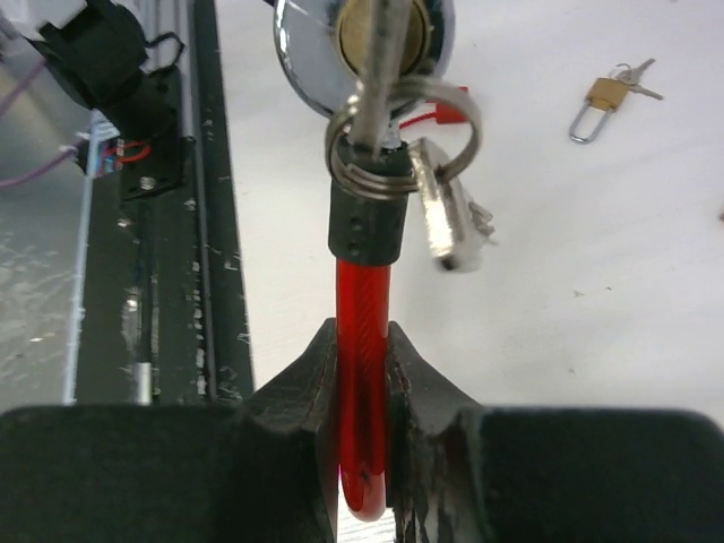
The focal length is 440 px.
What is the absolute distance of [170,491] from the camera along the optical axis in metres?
0.03

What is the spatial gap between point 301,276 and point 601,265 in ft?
0.81

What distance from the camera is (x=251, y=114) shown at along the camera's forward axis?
499 mm

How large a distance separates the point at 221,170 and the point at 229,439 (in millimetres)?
484

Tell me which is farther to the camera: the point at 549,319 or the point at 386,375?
the point at 549,319

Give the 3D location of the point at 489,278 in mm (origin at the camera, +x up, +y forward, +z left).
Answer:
(-2, 361, -100)

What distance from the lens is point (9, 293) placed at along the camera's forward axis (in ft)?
1.46

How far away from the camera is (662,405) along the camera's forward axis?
29.8cm

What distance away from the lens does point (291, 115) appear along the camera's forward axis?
48.6cm

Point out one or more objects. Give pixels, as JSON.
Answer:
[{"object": "spare key", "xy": [447, 221]}, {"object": "ring", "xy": [403, 136]}]

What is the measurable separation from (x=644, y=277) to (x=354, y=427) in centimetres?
31.4

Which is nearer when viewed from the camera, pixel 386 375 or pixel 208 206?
pixel 386 375

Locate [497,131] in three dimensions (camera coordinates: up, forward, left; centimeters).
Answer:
(13.9, 42.4, -12.6)

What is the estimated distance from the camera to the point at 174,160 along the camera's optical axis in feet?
1.56

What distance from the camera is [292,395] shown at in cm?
8.5

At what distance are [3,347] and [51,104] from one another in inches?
13.42

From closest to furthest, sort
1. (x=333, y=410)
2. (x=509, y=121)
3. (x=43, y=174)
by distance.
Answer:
(x=333, y=410), (x=509, y=121), (x=43, y=174)

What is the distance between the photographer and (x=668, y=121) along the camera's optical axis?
1.293 ft
